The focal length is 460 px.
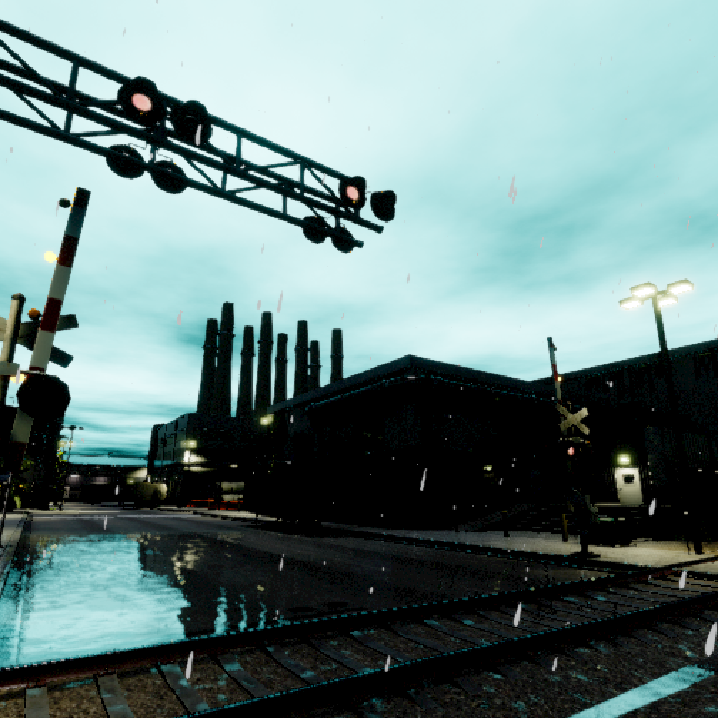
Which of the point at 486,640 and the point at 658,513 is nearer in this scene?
the point at 486,640

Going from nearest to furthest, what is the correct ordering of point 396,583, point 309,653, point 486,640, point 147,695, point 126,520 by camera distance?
point 147,695, point 309,653, point 486,640, point 396,583, point 126,520

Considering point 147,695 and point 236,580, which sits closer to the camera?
point 147,695

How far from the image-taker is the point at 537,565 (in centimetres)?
1482

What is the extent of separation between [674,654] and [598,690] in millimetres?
2127

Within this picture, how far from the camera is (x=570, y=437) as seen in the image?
16.2 m

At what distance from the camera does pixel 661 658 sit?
6251 millimetres

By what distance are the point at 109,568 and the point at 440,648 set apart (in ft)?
36.7

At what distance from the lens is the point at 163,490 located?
7205 cm

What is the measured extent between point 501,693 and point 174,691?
353 centimetres

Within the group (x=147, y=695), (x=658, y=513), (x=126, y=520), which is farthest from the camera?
(x=126, y=520)

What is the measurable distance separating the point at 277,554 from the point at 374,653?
11.7 metres

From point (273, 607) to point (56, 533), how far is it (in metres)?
22.3

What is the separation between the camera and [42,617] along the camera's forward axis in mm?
7773

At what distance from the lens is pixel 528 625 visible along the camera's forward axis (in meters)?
7.53

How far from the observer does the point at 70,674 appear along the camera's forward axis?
4.72 meters

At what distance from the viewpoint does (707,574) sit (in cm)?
1208

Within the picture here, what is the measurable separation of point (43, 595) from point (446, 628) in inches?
339

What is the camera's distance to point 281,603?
917 centimetres

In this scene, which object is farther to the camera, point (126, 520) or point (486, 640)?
point (126, 520)

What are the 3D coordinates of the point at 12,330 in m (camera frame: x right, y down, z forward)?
(-5.79, -0.46, 7.39)

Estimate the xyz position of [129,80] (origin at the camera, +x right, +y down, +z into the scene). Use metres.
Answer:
(-3.92, -4.68, 7.81)

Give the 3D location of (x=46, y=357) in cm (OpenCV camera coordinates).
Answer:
(-539, -1, 762)
